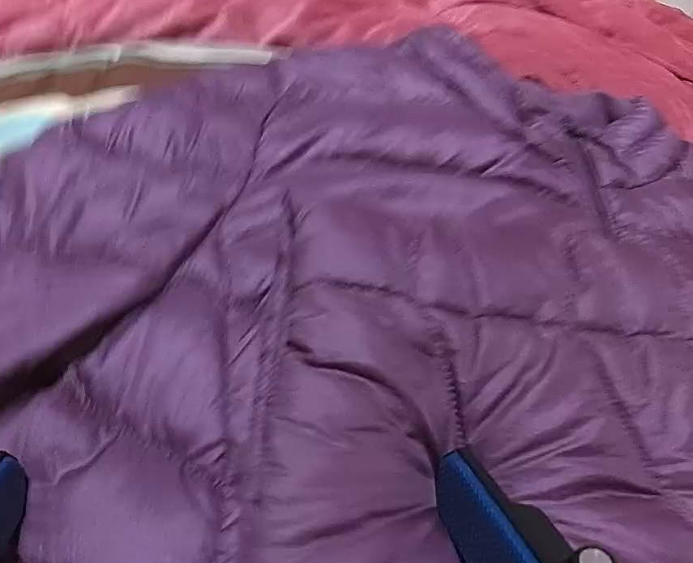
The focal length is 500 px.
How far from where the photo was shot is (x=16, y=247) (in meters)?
0.12

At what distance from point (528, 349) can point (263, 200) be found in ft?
0.29

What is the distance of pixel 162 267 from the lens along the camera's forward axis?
4.89 inches

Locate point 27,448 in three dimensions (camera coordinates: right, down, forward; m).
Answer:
(-0.069, 0.037, 0.089)

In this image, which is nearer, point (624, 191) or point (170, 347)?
point (170, 347)

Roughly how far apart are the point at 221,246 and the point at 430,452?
0.08 meters

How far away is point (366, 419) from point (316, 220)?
0.06m

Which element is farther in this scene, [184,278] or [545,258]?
[545,258]

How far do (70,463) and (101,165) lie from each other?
104 millimetres

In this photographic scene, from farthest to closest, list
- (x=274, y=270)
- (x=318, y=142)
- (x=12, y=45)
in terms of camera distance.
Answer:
(x=12, y=45) → (x=318, y=142) → (x=274, y=270)

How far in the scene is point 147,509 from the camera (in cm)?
8.6

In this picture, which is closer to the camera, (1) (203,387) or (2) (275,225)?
(1) (203,387)

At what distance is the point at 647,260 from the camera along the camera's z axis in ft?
0.56

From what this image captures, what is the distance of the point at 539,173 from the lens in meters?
0.18

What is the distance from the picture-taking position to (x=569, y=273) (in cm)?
15.1

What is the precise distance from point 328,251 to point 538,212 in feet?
0.27

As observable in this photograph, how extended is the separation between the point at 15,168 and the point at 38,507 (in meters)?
0.12

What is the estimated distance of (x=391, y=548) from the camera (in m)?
0.09

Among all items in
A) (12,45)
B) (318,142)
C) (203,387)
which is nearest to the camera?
(203,387)

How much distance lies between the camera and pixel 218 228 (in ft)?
0.45

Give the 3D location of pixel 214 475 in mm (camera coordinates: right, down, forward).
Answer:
(-26, 39, 93)

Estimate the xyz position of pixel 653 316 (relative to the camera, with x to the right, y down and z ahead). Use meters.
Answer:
(0.109, 0.009, 0.150)

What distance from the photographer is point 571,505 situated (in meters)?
0.10
